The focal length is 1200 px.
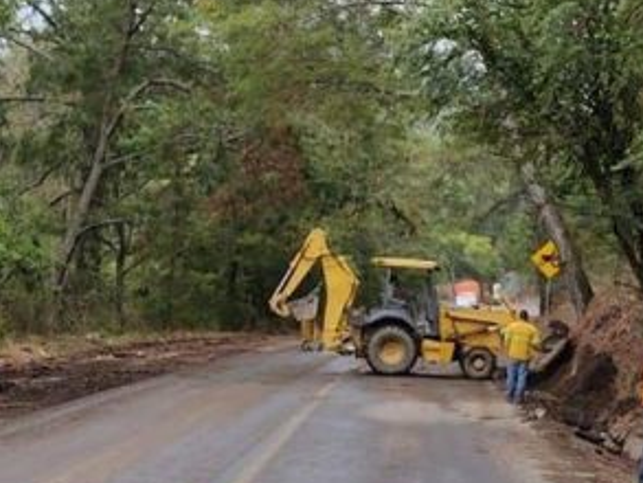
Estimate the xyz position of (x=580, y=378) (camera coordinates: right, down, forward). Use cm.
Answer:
(421, 223, 1975)

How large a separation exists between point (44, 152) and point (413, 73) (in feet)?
73.5

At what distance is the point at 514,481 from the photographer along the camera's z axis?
10.9 meters

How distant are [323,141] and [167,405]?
91.3 feet

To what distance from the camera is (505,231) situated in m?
51.4

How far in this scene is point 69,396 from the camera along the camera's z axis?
19178 mm

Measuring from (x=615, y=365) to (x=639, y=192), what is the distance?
9.33 ft

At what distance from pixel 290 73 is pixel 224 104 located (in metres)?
10.3

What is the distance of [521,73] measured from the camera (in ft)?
59.1

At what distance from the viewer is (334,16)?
26.3 m

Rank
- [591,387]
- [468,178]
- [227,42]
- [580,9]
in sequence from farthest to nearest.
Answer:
[468,178]
[227,42]
[591,387]
[580,9]

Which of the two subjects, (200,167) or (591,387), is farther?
(200,167)

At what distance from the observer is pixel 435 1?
18.1 metres

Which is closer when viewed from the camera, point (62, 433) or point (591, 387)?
point (62, 433)

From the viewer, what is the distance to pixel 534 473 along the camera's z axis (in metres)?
11.5

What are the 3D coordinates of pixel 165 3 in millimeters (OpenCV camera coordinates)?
(-4496, -6867, 34567)

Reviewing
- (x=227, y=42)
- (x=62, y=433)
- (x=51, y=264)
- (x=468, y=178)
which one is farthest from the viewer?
(x=468, y=178)

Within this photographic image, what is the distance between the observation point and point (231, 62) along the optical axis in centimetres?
2658

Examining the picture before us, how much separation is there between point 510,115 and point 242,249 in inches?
1185

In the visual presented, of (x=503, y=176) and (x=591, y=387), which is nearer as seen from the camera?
(x=591, y=387)

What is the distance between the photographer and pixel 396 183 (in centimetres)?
4869

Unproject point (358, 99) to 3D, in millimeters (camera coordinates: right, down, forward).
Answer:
(833, -3179, 27066)

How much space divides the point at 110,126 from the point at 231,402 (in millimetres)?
19926
